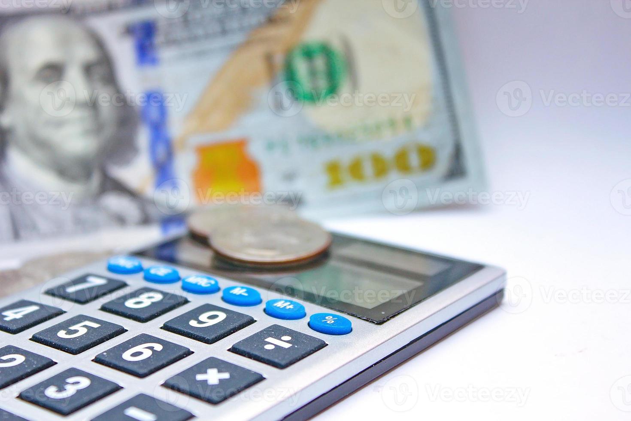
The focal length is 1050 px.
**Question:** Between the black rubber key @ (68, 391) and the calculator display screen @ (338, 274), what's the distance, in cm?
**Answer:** 6.8 centimetres

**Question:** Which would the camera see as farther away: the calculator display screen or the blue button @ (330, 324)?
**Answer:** The calculator display screen

